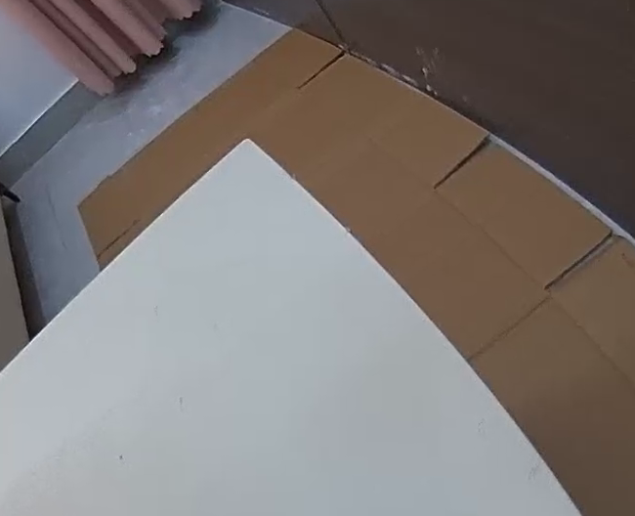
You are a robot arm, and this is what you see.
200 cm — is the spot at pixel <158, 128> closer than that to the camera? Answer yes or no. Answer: Yes.
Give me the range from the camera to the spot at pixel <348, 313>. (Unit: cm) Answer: 24.2 cm.
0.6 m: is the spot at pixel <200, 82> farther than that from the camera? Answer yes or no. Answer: Yes.
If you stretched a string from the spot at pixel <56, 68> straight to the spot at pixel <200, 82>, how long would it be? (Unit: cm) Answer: 49.7 cm.
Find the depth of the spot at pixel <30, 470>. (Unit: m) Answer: 0.278 m.
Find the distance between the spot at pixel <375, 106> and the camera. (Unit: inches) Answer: 41.8 in.
